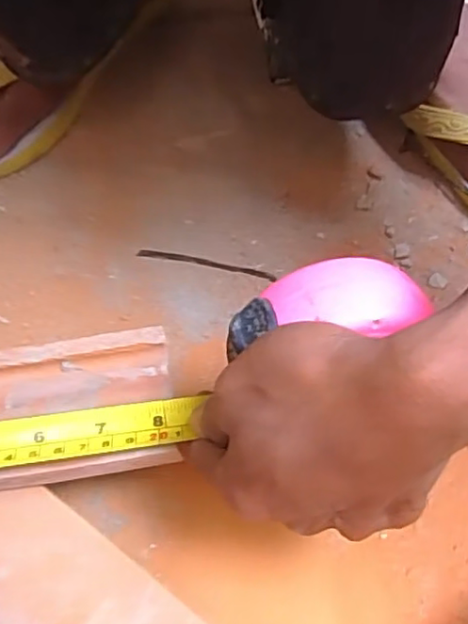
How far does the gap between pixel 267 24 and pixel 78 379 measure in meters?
0.259

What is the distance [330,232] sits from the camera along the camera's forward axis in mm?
393

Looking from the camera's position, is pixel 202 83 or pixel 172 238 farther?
pixel 202 83

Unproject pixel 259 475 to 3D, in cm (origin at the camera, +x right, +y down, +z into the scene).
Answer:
(0.8, 5.3, 19.8)

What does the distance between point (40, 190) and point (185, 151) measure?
97 mm

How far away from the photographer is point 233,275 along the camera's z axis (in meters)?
0.380

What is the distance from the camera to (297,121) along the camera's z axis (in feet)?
1.441

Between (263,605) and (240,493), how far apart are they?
10.8 centimetres

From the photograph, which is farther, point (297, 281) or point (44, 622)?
point (44, 622)

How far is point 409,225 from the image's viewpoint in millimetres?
393

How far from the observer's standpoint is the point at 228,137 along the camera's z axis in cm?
43.7

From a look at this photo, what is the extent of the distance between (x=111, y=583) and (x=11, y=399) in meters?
0.093

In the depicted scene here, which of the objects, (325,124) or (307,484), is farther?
(325,124)

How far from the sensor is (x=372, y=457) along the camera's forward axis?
181 millimetres

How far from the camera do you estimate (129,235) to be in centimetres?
39.9

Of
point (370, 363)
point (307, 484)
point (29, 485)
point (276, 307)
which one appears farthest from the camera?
point (29, 485)

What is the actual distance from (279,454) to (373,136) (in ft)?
0.985

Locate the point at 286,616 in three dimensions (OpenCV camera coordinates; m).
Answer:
(0.025, 0.145, 0.283)

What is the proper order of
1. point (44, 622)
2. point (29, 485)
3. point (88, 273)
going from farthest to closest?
point (88, 273) > point (29, 485) > point (44, 622)

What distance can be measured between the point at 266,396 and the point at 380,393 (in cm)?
4.0

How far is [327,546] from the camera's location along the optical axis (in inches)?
11.78

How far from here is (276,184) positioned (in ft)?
1.360

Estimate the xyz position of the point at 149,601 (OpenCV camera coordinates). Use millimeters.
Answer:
(-35, 121, 255)
